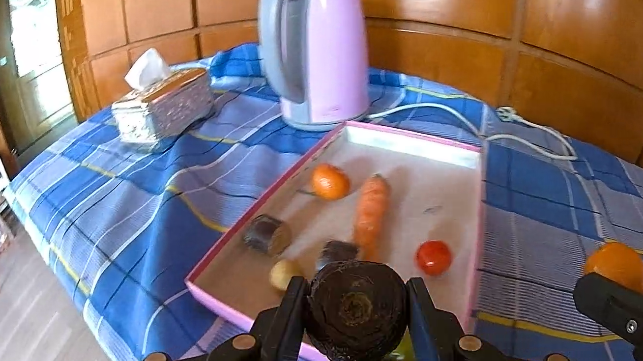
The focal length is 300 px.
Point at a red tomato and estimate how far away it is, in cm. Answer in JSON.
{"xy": [433, 256], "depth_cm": 22.2}
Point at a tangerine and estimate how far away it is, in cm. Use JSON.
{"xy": [330, 181], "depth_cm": 28.7}
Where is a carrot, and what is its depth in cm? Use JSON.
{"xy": [371, 209], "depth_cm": 26.0}
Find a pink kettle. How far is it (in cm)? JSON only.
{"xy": [316, 50], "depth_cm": 36.3}
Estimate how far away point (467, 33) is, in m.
0.477
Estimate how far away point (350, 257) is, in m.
0.204
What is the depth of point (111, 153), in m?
0.415
